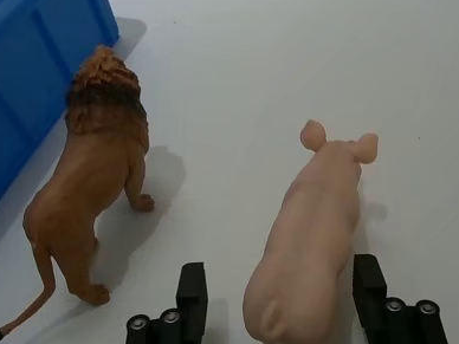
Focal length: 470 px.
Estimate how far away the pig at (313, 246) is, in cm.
16.4
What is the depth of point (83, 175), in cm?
17.7
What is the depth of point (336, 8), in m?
0.322
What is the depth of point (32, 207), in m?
0.167
